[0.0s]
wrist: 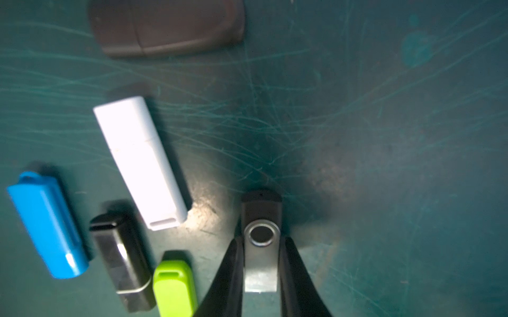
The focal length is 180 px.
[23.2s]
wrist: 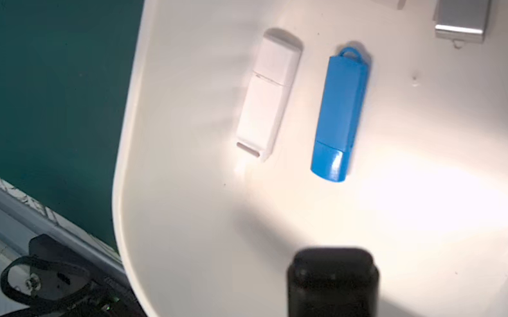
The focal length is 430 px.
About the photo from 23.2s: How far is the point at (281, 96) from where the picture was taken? 198 mm.
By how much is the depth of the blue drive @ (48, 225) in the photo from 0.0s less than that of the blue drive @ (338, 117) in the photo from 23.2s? 95 mm.
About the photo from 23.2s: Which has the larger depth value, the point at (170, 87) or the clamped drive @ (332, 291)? The point at (170, 87).
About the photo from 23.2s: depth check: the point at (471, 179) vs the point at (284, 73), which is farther The point at (284, 73).
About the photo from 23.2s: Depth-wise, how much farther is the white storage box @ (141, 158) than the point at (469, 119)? 35 mm.
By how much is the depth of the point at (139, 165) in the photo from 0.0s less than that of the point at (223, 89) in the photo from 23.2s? 128 mm.
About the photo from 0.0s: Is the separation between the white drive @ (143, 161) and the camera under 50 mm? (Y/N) N.
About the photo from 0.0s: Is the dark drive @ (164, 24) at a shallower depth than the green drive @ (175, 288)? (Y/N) Y.
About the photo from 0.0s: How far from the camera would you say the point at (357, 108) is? 78 mm.
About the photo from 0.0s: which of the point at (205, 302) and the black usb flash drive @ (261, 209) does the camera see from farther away The black usb flash drive @ (261, 209).
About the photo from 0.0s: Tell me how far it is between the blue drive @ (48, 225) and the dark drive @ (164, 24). 102 mm.
